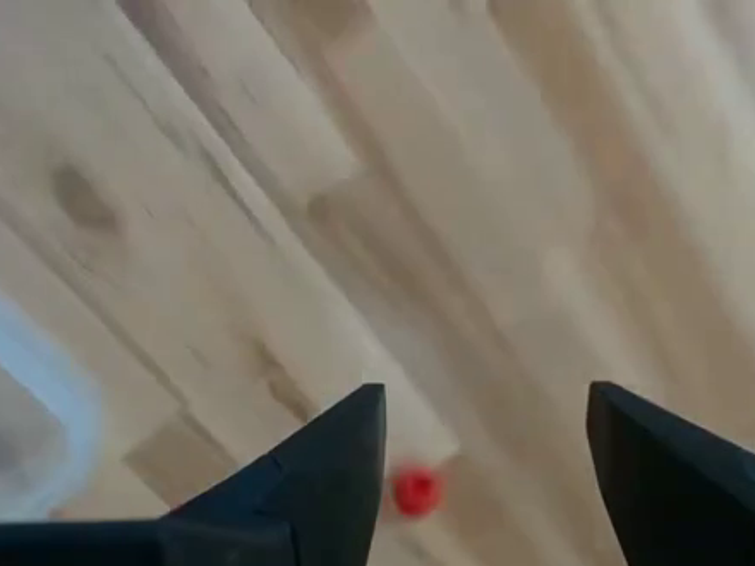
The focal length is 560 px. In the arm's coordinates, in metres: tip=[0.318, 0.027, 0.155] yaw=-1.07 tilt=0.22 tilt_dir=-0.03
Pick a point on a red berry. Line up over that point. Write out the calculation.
Red berry: at (417, 491)
Where the gripper would land: (419, 291)
Error right in the picture: about 0.000 m
Error up in the picture: about -0.110 m
Picture right, in the arm's axes = (cos(yaw), sin(yaw)) = (cos(-1.07), sin(-1.07)) = (0.480, -0.877)
Picture up, in the arm's axes = (-sin(yaw), cos(yaw)) = (0.877, 0.480)
Move = error right * picture right + error up * picture up = 0.000 * (0.480, -0.877) + (-0.110) * (0.877, 0.480) = (-0.096, -0.053) m
New position = tip + move = (0.318, 0.027) + (-0.096, -0.053) = (0.222, -0.026) m
Distance to move = sqrt((-0.096)^2 + (-0.053)^2) = 0.110 m
Already lined up (within 0.02 m)? 0.110 >= 0.02, so no
